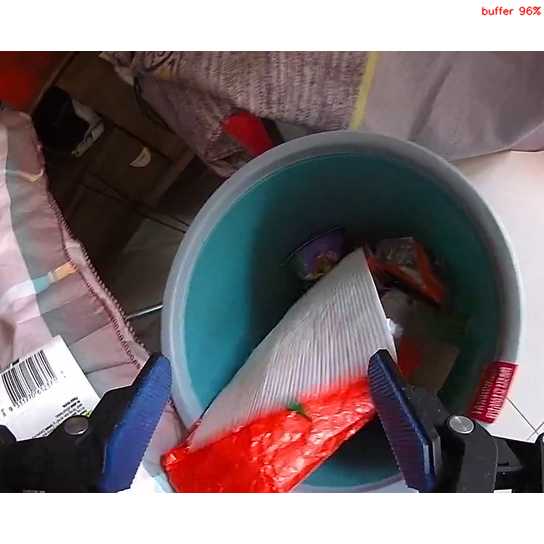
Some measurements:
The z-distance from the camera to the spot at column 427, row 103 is 28 centimetres.
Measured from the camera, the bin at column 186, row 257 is 25 centimetres away.
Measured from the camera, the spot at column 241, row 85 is 22 centimetres away.
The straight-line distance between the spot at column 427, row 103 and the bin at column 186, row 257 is 26 centimetres.
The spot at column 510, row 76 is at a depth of 23 centimetres.
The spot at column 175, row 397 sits 22 centimetres from the camera.
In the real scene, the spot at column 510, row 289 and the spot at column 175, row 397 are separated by 22 centimetres, point to point.
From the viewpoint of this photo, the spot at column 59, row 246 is 27 centimetres away.
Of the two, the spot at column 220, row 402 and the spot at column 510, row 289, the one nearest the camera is the spot at column 510, row 289.
